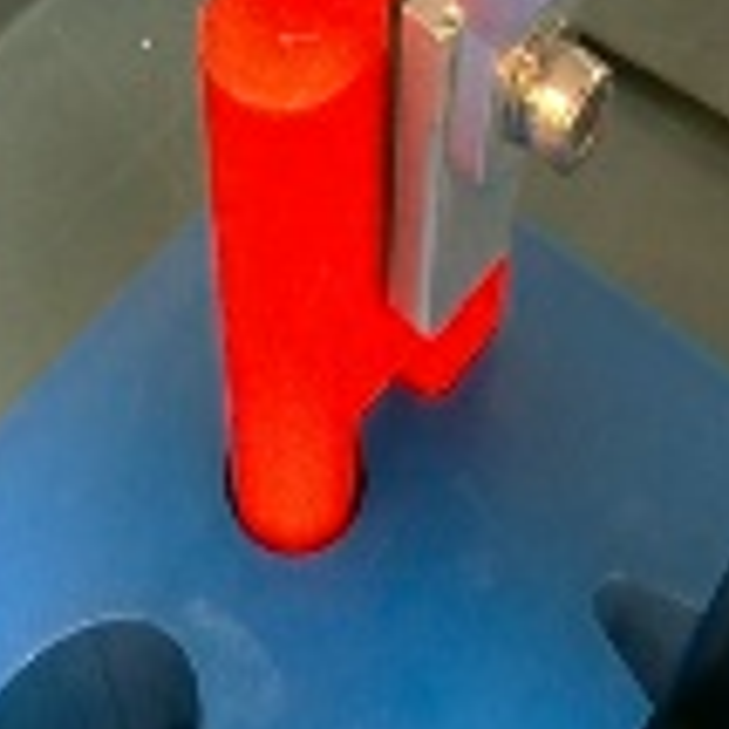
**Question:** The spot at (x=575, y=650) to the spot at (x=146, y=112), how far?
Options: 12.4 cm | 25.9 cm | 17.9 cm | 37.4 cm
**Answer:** 17.9 cm

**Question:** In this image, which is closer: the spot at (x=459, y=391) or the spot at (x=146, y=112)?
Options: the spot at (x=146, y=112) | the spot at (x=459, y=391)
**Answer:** the spot at (x=459, y=391)

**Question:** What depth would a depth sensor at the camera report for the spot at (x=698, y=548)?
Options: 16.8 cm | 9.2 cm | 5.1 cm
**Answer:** 16.8 cm

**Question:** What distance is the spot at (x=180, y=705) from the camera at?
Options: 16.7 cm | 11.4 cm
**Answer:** 16.7 cm

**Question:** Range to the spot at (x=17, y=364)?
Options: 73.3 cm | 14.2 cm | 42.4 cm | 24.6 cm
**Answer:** 24.6 cm

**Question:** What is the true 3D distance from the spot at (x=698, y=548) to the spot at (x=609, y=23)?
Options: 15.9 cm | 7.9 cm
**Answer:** 15.9 cm

